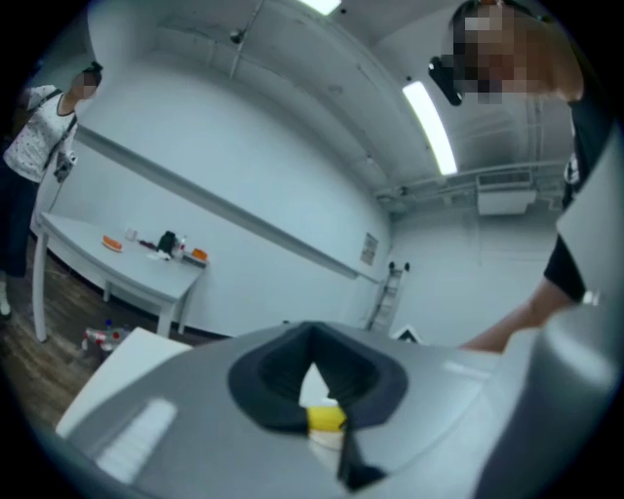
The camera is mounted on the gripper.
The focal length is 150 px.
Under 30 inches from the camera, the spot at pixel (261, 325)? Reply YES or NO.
NO
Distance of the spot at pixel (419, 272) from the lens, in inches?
Approximately 93.7 inches.
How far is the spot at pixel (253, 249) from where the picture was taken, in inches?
I'd say 62.6 inches.
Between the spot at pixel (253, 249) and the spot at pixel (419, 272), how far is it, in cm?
approx 279.6 centimeters
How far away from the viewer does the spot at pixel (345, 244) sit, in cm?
227.3 centimeters.
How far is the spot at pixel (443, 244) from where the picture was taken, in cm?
That's 219.7 centimeters.
